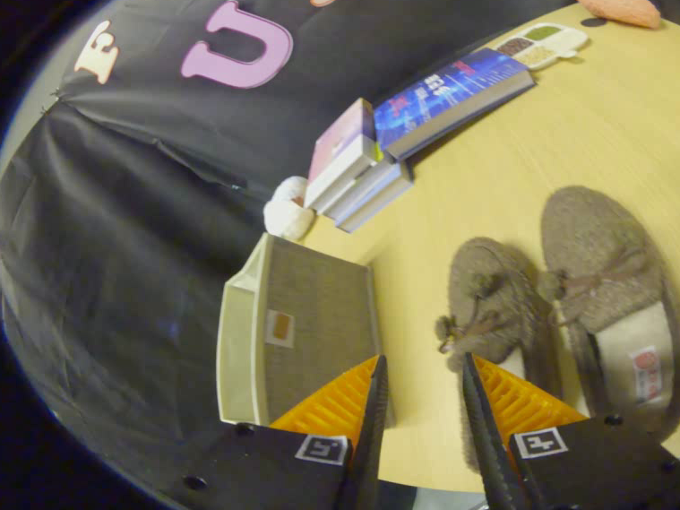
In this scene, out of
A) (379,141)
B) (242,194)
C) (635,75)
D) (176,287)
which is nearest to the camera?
(635,75)

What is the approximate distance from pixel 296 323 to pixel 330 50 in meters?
0.728

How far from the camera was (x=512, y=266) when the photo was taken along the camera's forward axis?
7.91 inches

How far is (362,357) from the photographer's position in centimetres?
34.9

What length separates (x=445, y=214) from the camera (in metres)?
0.359

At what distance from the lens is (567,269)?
158 millimetres

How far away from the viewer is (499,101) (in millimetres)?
322

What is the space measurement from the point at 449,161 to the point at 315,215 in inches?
15.66

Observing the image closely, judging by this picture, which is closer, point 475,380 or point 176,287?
point 475,380

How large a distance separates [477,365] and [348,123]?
0.552 m

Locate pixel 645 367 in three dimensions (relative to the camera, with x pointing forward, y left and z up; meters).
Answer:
(0.091, -0.176, -0.086)

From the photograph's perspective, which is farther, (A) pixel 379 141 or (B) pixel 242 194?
(B) pixel 242 194

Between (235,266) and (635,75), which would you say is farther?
(235,266)

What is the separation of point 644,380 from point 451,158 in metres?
0.394

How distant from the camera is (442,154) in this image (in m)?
0.405

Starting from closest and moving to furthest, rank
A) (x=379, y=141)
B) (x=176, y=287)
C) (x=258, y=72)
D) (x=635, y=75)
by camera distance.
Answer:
1. (x=635, y=75)
2. (x=379, y=141)
3. (x=258, y=72)
4. (x=176, y=287)

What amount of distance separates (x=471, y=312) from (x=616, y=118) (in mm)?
297

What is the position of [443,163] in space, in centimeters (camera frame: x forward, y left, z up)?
(39.6, -14.6, 15.7)

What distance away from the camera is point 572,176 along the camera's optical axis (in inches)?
8.71

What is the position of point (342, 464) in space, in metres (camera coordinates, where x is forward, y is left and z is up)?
(0.058, 0.005, -0.062)

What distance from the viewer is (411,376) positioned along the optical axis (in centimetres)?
32.4

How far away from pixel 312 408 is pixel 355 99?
0.862 metres

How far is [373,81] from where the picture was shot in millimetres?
677
